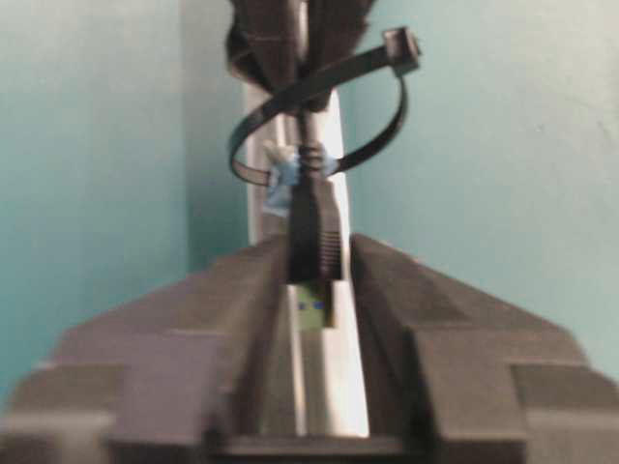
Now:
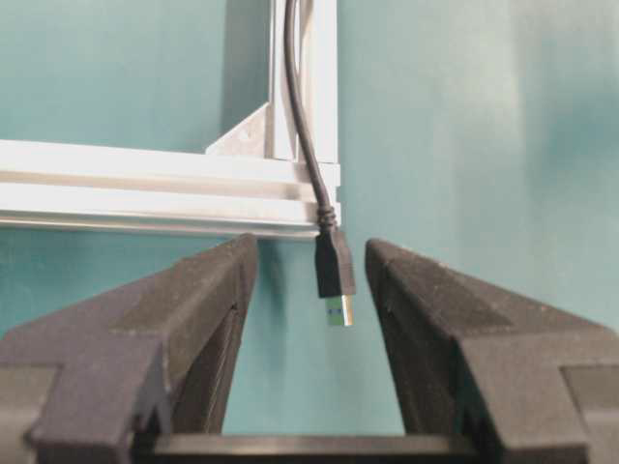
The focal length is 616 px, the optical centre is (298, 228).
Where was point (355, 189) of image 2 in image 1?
out of view
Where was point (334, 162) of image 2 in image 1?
out of view
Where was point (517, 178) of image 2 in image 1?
out of view
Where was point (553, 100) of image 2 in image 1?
out of view
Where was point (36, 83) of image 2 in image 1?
out of view
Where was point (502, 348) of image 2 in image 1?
on the gripper
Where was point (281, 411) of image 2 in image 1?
out of view
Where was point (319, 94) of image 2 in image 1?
out of view
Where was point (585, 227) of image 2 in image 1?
out of view
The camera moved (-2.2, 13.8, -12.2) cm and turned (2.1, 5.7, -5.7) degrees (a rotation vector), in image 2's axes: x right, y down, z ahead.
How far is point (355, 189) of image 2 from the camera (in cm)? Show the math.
Same point in image 1: out of view, so can't triangulate
Depth ≈ 31.0 cm
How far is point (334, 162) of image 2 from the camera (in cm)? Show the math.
Same point in image 1: out of view, so can't triangulate
Depth ≈ 27.9 cm
